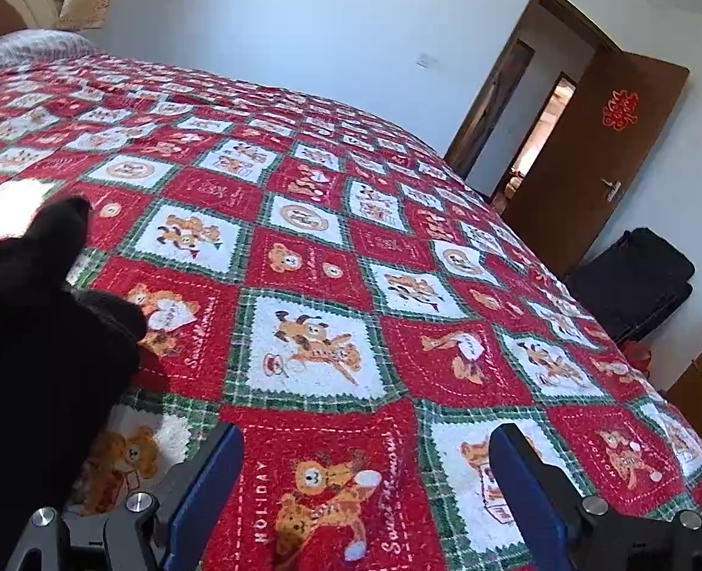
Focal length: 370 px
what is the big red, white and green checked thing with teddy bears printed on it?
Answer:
it's a bed cover.
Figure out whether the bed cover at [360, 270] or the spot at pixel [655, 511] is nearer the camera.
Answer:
The spot at pixel [655, 511].
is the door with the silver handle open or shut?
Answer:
it's open.
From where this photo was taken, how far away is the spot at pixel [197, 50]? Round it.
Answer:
6 ft.
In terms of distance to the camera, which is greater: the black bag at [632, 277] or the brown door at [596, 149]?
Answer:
The brown door.
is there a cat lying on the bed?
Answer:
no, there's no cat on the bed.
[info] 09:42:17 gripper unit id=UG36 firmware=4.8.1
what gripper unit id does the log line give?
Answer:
the gripper unit id is UG36.
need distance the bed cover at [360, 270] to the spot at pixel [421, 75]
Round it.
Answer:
8 ft.
